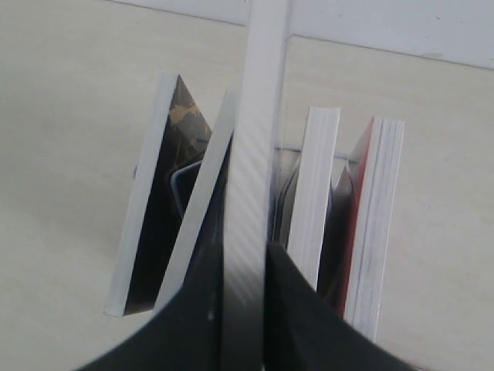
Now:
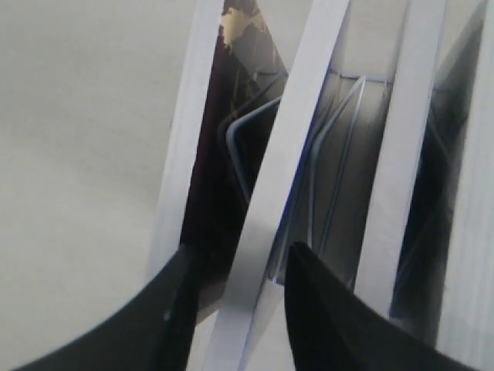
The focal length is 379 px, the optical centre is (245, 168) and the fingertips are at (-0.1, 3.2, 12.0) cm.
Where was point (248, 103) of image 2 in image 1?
[187, 160]
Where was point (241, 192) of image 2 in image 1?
[180, 219]
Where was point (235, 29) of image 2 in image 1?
[178, 116]
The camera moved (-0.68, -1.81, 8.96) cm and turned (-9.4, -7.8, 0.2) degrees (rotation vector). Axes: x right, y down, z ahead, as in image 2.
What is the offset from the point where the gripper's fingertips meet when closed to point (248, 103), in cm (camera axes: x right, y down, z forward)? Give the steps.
Match in image 1: (187, 160)
Lens distortion: small
Corrected for the turn = (187, 160) rotated by (9.4, 7.8, -0.2) degrees = (238, 97)
Disparity in x = 238 − 248 = -10 px
Pixels from centre = 238 − 245 = -7 px
Depth = (focal length × move right − pixels from centre × move ahead) ÷ disparity = (379 × (-0.68) − (-7) × 8.96) ÷ (-10) = (-257.72 − (-62.72)) ÷ (-10) = -195 ÷ (-10) = 19.5 cm
Right of the camera = (x − centre x) × depth ÷ focal length = (248 − 245) × 19.5 ÷ 379 = 0.2 cm
Down from the camera = (y − centre y) × depth ÷ focal length = (103 − 168) × 19.5 ÷ 379 = -3.3 cm
From the fingertips = (right, down, depth) − fingertips = (0.2, -3.3, 19.5) − (-0.1, 3.2, 12.0) = (0.3, -6.5, 7.5) cm
Between the fingers? no
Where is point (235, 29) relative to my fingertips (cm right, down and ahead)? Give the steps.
Match in image 1: (178, 116)
Lens distortion: small
Corrected for the turn = (178, 116) rotated by (9.4, 7.8, -0.2) degrees = (229, 52)
Disparity in y = 52 − 29 = 23 px
Pixels from centre = 52 − 168 = -116 px
Depth = (focal length × move down − pixels from centre × move ahead) ÷ disparity = (379 × (-1.81) − (-116) × 8.96) ÷ 23 = (-685.99 − (-1039.36)) ÷ 23 = 353.37 ÷ 23 = 15.4 cm
Right of the camera = (x − centre x) × depth ÷ focal length = (235 − 245) × 15.4 ÷ 379 = -0.4 cm
Down from the camera = (y − centre y) × depth ÷ focal length = (29 − 168) × 15.4 ÷ 379 = -5.6 cm
From the fingertips = (right, down, depth) − fingertips = (-0.4, -5.6, 15.4) − (-0.1, 3.2, 12.0) = (-0.3, -8.8, 3.4) cm
Between the fingers? no
